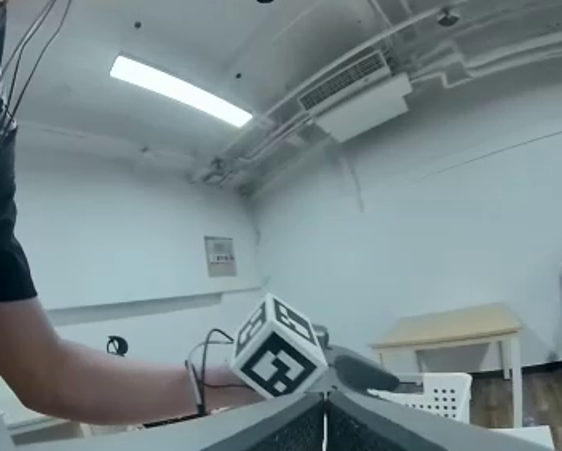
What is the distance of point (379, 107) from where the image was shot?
7.459 ft

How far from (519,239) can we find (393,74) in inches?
75.75

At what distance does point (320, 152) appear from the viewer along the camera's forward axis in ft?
10.66

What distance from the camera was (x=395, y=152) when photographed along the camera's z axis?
253.6cm

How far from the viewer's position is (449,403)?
0.898ft

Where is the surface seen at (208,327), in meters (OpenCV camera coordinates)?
(-0.951, 1.241, 2.858)

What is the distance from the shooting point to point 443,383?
294 mm

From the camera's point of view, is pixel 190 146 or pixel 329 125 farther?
pixel 190 146

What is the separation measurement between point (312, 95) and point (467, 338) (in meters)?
2.37

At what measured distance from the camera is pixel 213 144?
10.351ft

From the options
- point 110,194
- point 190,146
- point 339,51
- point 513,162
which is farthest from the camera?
point 190,146

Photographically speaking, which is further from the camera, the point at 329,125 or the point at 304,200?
the point at 304,200

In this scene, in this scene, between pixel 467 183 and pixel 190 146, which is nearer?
pixel 467 183

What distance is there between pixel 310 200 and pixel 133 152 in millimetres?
2282

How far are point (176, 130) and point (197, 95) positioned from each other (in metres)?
1.08

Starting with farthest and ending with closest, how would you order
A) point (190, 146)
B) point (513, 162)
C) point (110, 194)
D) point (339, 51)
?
1. point (190, 146)
2. point (110, 194)
3. point (339, 51)
4. point (513, 162)

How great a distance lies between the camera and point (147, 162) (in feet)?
9.93

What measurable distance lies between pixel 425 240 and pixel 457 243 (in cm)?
32.3

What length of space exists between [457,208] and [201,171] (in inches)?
120.19

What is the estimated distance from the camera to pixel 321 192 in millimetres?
3148

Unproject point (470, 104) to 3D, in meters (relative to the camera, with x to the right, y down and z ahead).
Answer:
(1.888, -1.371, 2.004)

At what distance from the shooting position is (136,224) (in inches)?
106.49

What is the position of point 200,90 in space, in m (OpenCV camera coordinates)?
(-0.653, -1.077, 1.863)
